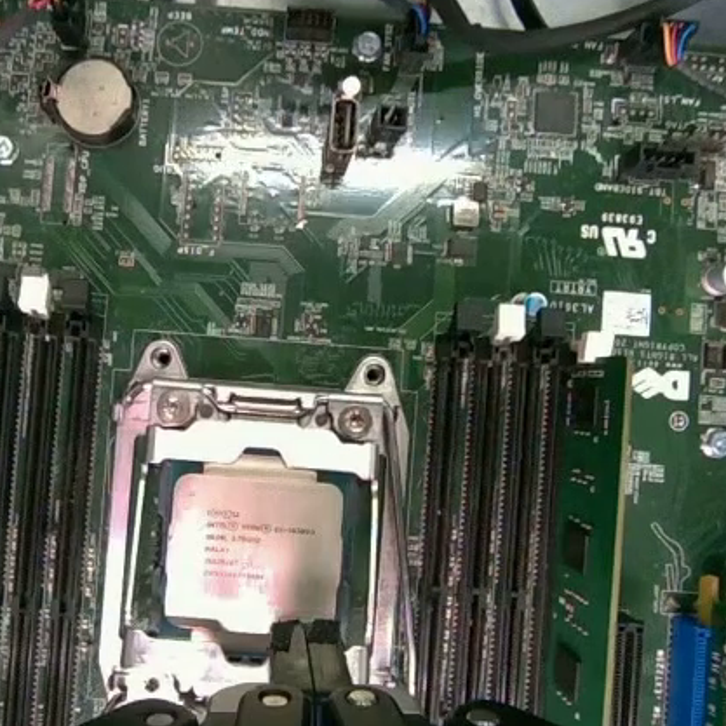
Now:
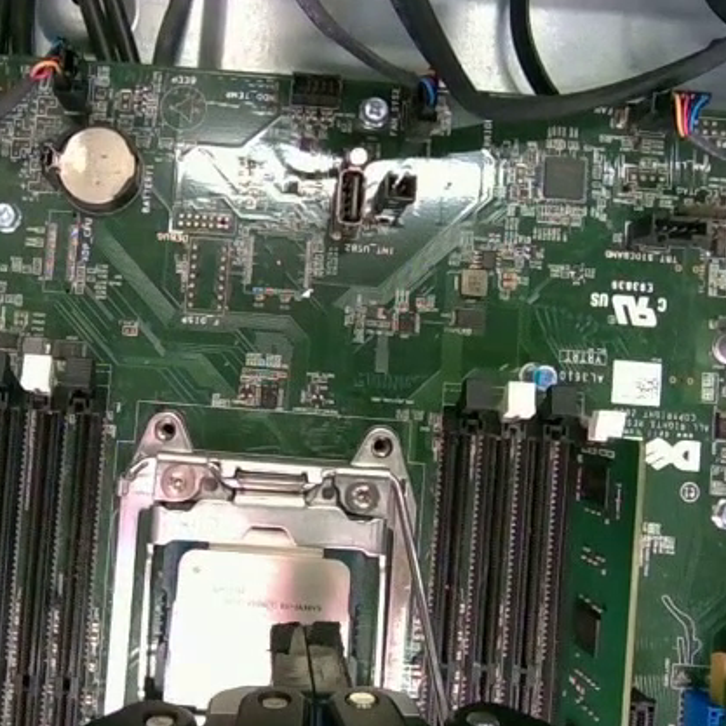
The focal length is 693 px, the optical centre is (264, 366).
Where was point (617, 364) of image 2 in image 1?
[606, 295]
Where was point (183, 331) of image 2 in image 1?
[179, 261]
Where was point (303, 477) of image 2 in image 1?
[297, 403]
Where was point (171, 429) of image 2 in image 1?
[167, 357]
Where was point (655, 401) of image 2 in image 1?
[644, 331]
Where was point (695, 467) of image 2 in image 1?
[684, 396]
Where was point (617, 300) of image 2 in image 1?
[606, 232]
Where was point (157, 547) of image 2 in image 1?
[152, 468]
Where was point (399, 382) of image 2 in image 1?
[392, 311]
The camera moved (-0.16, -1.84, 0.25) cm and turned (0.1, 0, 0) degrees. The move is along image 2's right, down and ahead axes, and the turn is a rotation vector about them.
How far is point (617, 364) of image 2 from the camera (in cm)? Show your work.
Match in image 1: (606, 295)
Lens distortion: small
With the camera's turn undone = (606, 295) rotated by (-0.1, 0, 0) degrees = (606, 296)
Parallax in y = 296 − 364 = -68 px
Pixels from centre = 296 − 366 = -70 px
Depth = (focal length × move down − pixels from centre × move ahead) ÷ parallax = (693 × (-1.84) − (-70) × 0.25) ÷ (-68) = (-1275.12 − (-17.5)) ÷ (-68) = -1257.62 ÷ (-68) = 18.5 cm
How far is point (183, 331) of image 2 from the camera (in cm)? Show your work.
Match in image 1: (179, 261)
Lens distortion: small
With the camera's turn undone = (179, 261) rotated by (-0.1, 0, 0) degrees = (179, 262)
Parallax in y = 262 − 331 = -69 px
Pixels from centre = 262 − 366 = -104 px
Depth = (focal length × move down − pixels from centre × move ahead) ÷ parallax = (693 × (-1.84) − (-104) × 0.25) ÷ (-69) = (-1275.12 − (-26)) ÷ (-69) = -1249.12 ÷ (-69) = 18.1 cm
